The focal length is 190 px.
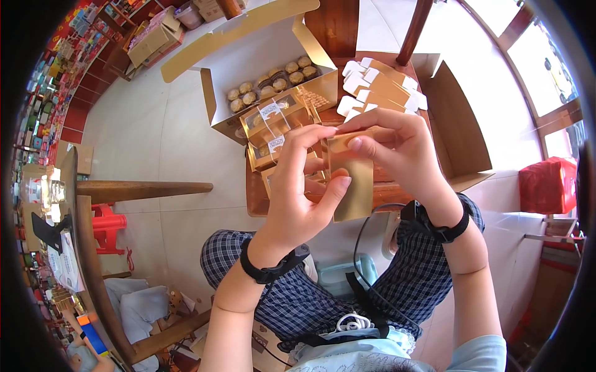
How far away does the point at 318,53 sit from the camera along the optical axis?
0.254 metres

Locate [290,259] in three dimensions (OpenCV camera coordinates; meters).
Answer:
(-0.015, 0.105, 0.267)

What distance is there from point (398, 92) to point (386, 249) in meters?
0.571

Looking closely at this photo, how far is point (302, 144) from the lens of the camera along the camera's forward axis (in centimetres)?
16.1

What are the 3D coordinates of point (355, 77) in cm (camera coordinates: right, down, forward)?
(12.5, -24.9, 36.5)

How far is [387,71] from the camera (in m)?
0.353

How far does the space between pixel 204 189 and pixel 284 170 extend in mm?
837

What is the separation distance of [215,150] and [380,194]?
85.3 cm

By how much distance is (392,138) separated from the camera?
18.8cm

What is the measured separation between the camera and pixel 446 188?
0.498ft

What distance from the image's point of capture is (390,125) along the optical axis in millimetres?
149

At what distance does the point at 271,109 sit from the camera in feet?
0.832

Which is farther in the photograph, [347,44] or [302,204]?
[347,44]

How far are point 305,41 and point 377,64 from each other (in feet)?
0.695

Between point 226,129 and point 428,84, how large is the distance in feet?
3.047

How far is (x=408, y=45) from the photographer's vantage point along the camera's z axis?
0.980 feet

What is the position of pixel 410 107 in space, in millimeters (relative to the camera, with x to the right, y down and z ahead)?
(246, -181, 349)

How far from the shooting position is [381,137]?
0.191 meters

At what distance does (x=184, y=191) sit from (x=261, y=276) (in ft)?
2.281
